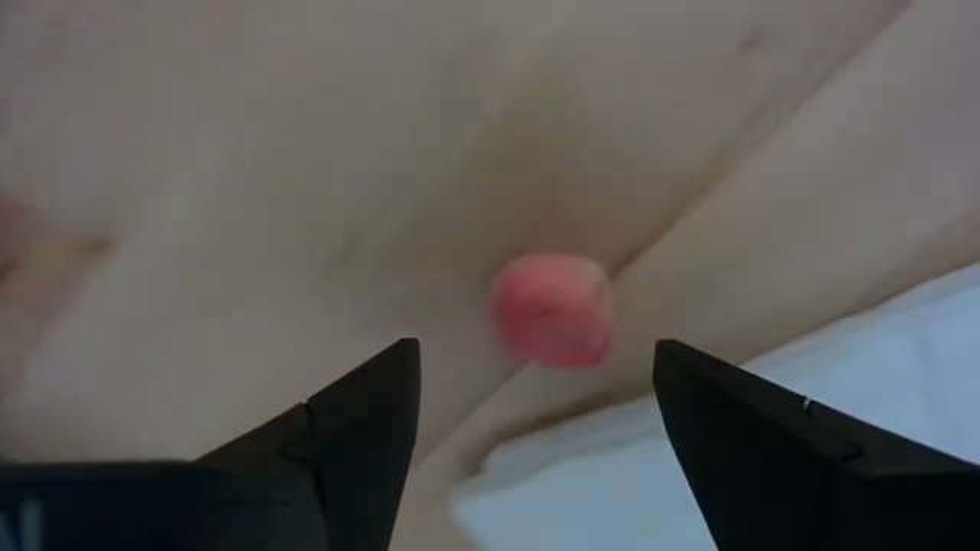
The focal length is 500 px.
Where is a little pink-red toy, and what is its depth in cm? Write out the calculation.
Position in the image: (553, 293)
Endpoints: (492, 311), (611, 311)
Size in pixels = 611 - 492 = 119 px
True size: about 3.0 cm
Depth = focal length * true size / size in pixels = 500 * 3.0 / 119 = 12.6 cm
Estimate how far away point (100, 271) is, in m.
0.121
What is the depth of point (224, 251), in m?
0.120
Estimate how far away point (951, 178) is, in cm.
11.5
